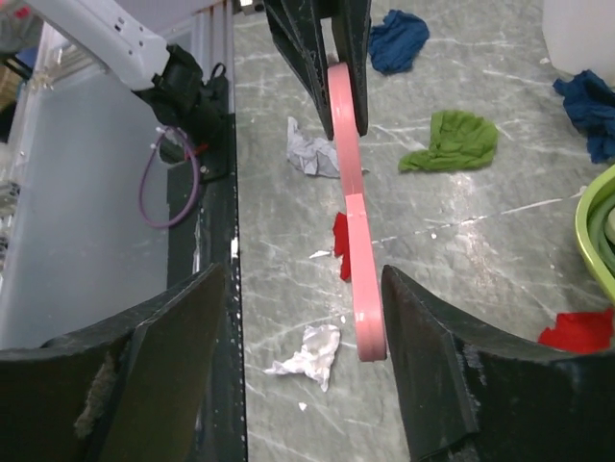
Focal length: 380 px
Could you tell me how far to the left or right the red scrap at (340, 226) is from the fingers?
That's 1.4 in right.
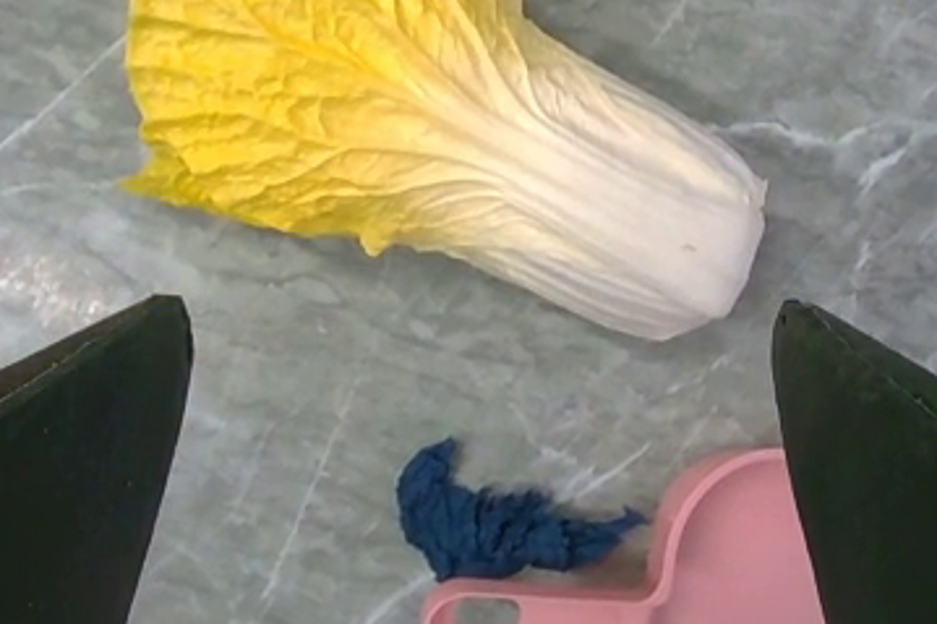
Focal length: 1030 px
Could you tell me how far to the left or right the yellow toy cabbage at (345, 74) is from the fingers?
That's 1.6 in left.
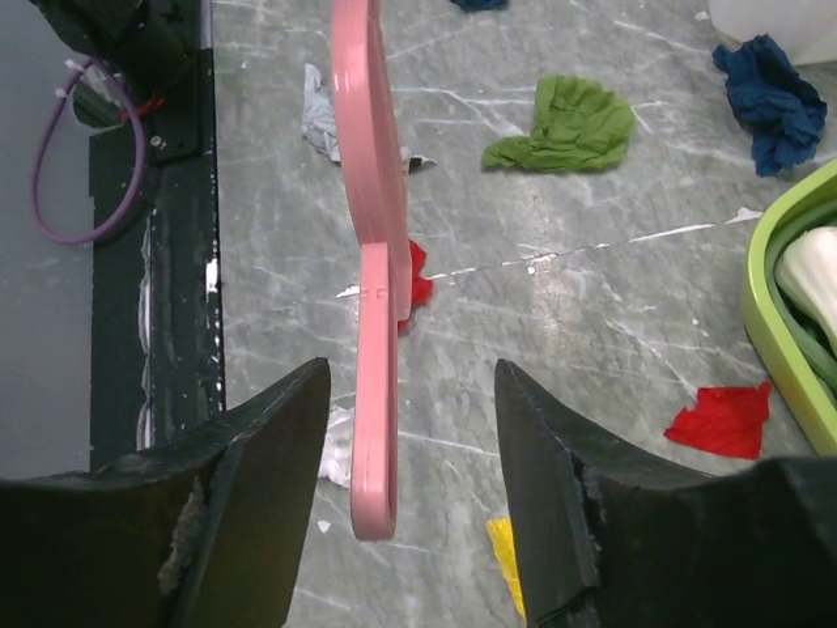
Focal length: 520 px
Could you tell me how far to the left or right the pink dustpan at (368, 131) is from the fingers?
That's 0.4 in left.
